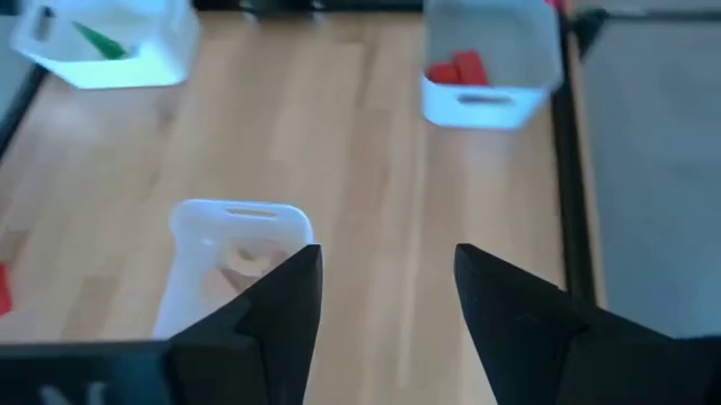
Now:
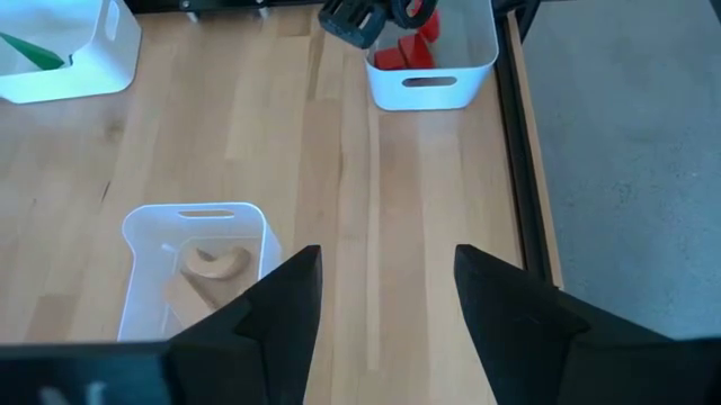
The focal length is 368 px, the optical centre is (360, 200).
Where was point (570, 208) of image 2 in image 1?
[607, 237]
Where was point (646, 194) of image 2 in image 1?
[692, 229]
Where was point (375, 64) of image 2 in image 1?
[429, 77]
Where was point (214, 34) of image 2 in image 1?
[270, 35]
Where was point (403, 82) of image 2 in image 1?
[457, 98]
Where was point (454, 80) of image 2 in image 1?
[508, 100]
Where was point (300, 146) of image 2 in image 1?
[346, 153]
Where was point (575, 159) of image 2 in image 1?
[616, 186]
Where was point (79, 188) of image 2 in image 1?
[129, 175]
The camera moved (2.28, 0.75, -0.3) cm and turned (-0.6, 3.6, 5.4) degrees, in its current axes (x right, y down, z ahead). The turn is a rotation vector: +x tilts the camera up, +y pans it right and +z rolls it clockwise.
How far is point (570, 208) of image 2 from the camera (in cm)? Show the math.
In image 1: (607, 237)
Lens distortion: small
Corrected for the turn = (607, 237) rotated by (0.6, -3.6, -5.4) degrees = (577, 210)
Shift in x = 577 − 570 = 7 px, too small to triangulate
Depth ≈ 116.5 cm
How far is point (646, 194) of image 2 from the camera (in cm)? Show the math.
In image 1: (692, 229)
Lens distortion: small
Corrected for the turn = (692, 229) rotated by (0.6, -3.6, -5.4) degrees = (653, 195)
Shift in x = 653 − 646 = 7 px, too small to triangulate
Depth ≈ 116.3 cm
